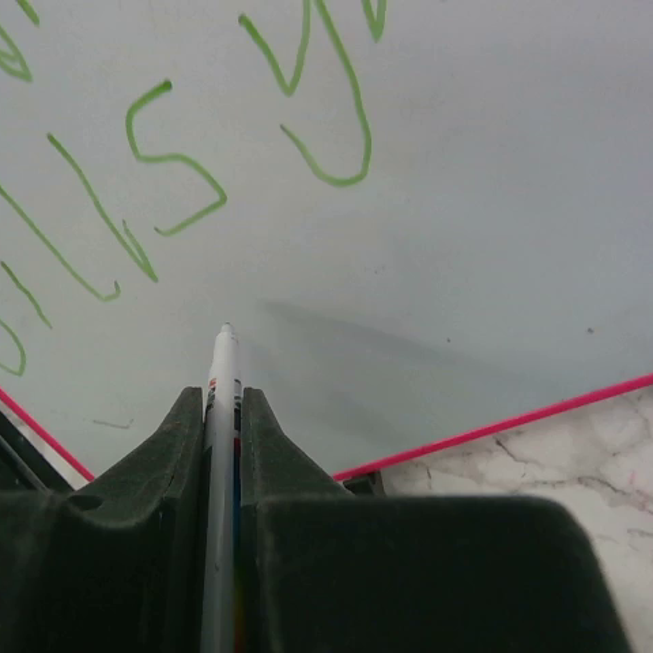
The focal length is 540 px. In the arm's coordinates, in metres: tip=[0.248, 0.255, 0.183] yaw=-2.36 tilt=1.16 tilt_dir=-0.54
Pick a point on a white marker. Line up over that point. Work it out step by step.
White marker: pixel (216, 615)
Spot straight below the gripper: (363, 419)
Offset right in the picture ≈ 0.032 m (measured in the arm's xy plane; from this camera angle, the point appears left of the landing spot)
Offset up in the picture ≈ -0.037 m
Picture right, in the arm's axes = (cos(yaw), sin(yaw)) = (cos(-2.36), sin(-2.36)) = (-0.710, -0.704)
Picture up, in the arm's axes = (-sin(yaw), cos(yaw)) = (0.704, -0.710)
Move = offset right × picture right + offset up × picture up = 0.032 × (-0.710, -0.704) + (-0.037) × (0.704, -0.710) = (-0.049, 0.004) m
Goal = tip + move = (0.248, 0.255) + (-0.049, 0.004) = (0.199, 0.259) m
Distance to move = √((-0.049)² + 0.004²) = 0.049 m
Lined up already (within 0.02 m)? 0.049 ≥ 0.02, so no
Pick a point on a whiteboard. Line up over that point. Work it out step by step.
Whiteboard: pixel (426, 211)
Spot straight below the gripper: (363, 419)
Offset right in the picture ≈ 0.046 m
Offset up in the picture ≈ 0.071 m
Picture right, in the arm's axes = (cos(yaw), sin(yaw)) = (cos(-2.36), sin(-2.36)) = (-0.710, -0.704)
Picture up, in the arm's axes = (-sin(yaw), cos(yaw)) = (0.704, -0.710)
Move = offset right × picture right + offset up × picture up = 0.046 × (-0.710, -0.704) + 0.071 × (0.704, -0.710) = (0.017, -0.083) m
Goal = tip + move = (0.248, 0.255) + (0.017, -0.083) = (0.265, 0.172) m
Distance to move = √(0.017² + (-0.083)²) = 0.085 m
Lined up already (within 0.02 m)? 0.085 ≥ 0.02, so no
